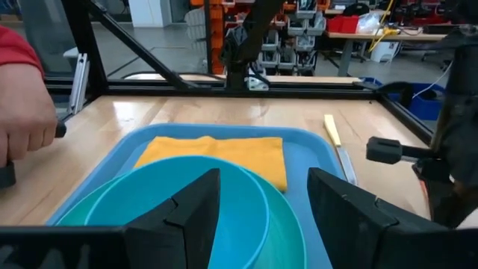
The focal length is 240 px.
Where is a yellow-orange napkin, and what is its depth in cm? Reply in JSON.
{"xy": [255, 153], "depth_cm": 39.0}
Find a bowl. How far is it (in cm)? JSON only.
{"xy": [150, 184], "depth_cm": 24.8}
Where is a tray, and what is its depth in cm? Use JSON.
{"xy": [308, 150], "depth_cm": 41.9}
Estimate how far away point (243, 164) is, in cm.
37.1
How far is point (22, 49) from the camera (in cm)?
35.2
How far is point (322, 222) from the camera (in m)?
0.091
